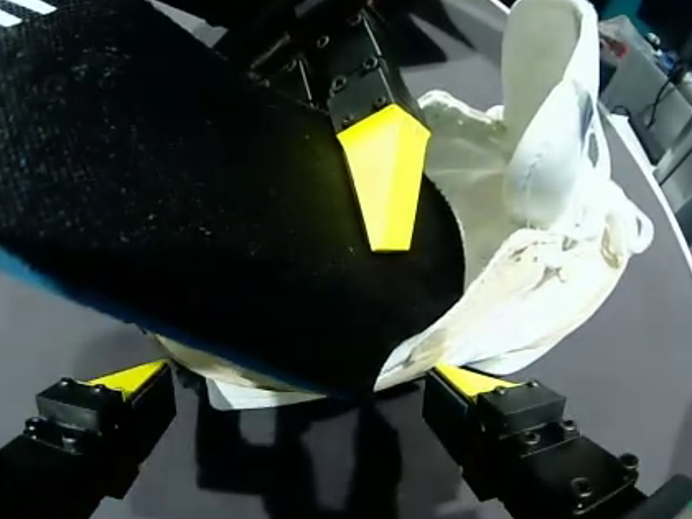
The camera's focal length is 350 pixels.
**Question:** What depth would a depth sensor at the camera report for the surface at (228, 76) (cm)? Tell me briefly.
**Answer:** The depth is 6.1 centimetres.

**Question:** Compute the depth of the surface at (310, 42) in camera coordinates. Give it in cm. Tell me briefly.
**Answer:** The depth is 10.7 centimetres.

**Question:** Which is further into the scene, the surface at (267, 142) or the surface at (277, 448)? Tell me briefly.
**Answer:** The surface at (277, 448), by depth.

